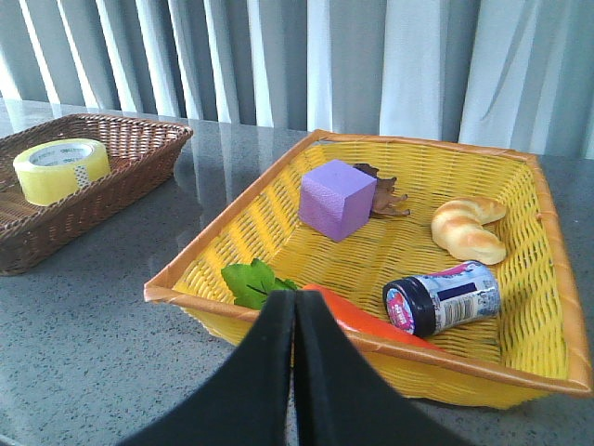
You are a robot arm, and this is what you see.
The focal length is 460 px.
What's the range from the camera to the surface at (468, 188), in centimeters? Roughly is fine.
58 centimeters

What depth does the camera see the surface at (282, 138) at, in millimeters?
806 millimeters

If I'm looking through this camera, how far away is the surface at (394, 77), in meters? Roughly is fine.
0.74 meters

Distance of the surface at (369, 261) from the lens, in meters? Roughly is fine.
0.47 meters

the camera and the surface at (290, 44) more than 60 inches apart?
No

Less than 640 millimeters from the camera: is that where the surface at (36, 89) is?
No

